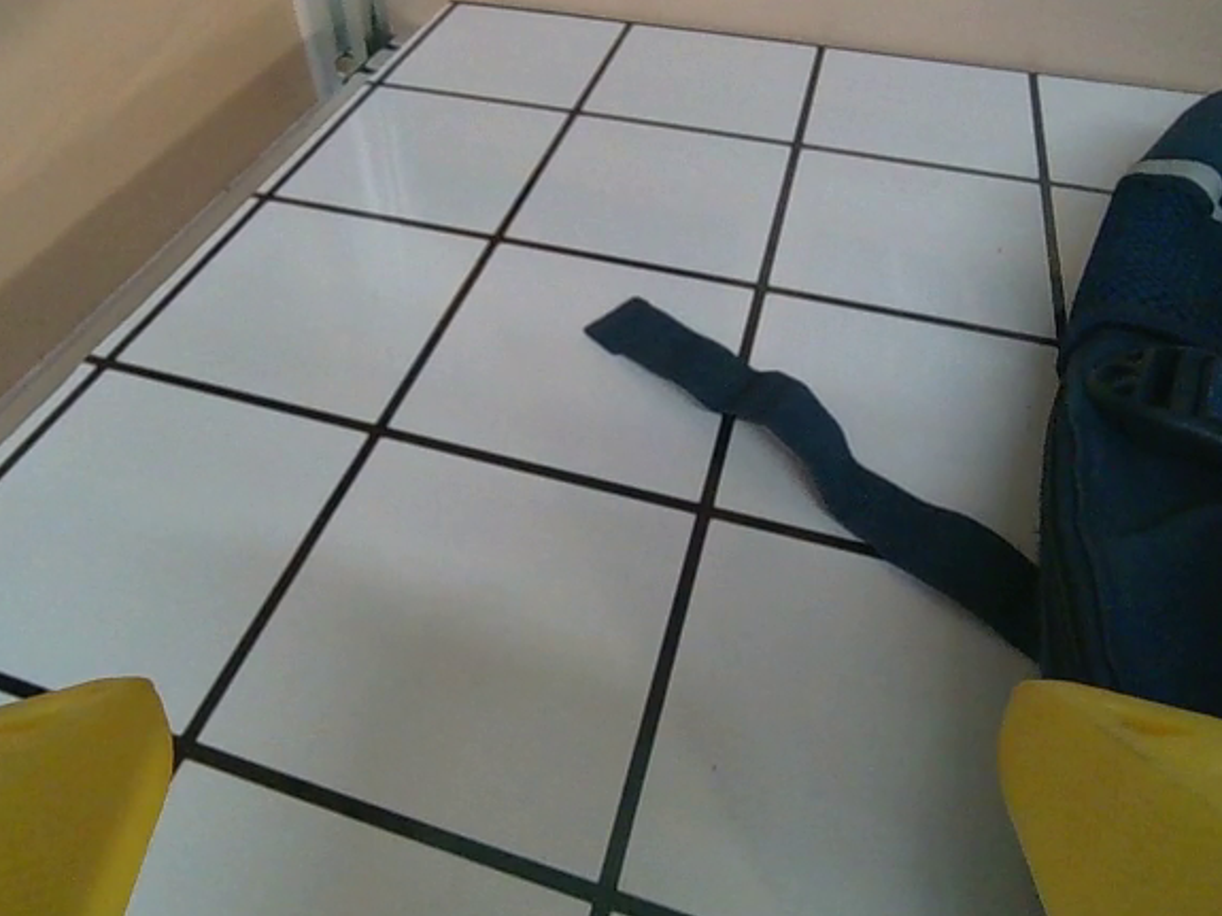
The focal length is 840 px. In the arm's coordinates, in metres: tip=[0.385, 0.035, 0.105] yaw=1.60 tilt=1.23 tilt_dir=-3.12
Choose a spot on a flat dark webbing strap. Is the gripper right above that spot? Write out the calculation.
Flat dark webbing strap: pixel (806, 447)
Spot straight below the gripper: below the image
Offset right in the image ≈ 0.067 m
Offset up in the image ≈ 0.121 m
Image right, in the arm's axes = (cos(yaw), sin(yaw)) = (cos(1.60), sin(1.60)) = (-0.029, 1.000)
Image up, in the arm's axes = (-sin(yaw), cos(yaw)) = (-1.000, -0.029)
Move = offset right * image right + offset up * image up = 0.067 * (-0.029, 1.000) + 0.121 * (-1.000, -0.029) = (-0.123, 0.063) m
New position = tip + move = (0.385, 0.035) + (-0.123, 0.063) = (0.262, 0.098) m
Length of the move = sqrt((-0.123)^2 + 0.063^2) = 0.138 m
Lined up (within 0.02 m)? 0.138 >= 0.02, so no
